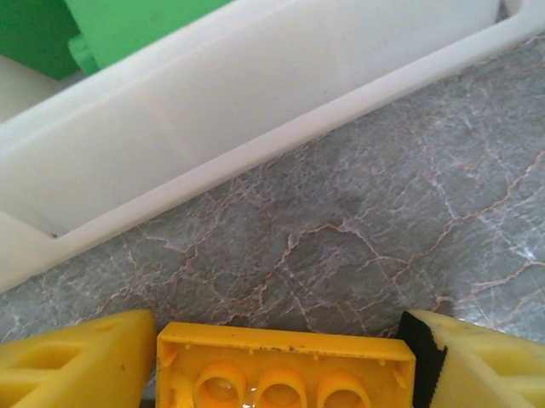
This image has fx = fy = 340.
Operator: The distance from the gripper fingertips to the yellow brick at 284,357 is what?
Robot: Approximately 0.6 inches
